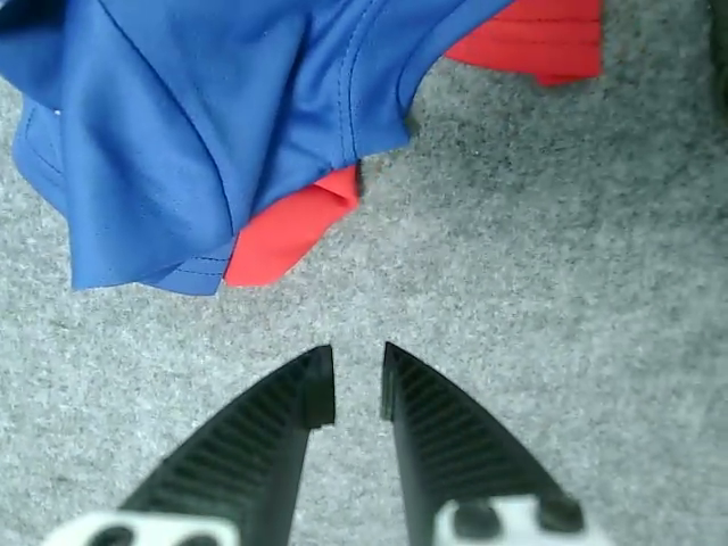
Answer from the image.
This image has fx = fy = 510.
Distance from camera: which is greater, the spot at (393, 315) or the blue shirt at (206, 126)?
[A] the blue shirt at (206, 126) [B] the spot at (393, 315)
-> B
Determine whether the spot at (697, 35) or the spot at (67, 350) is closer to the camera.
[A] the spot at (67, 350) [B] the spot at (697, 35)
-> B
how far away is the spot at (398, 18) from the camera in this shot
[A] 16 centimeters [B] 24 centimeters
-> A
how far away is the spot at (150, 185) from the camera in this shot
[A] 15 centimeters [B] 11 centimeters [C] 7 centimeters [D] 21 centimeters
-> A
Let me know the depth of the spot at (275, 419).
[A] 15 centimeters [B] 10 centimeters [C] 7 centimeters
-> B
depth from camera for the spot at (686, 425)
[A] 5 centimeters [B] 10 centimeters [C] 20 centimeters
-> C
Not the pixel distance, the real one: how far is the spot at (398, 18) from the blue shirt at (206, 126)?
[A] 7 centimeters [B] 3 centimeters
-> A
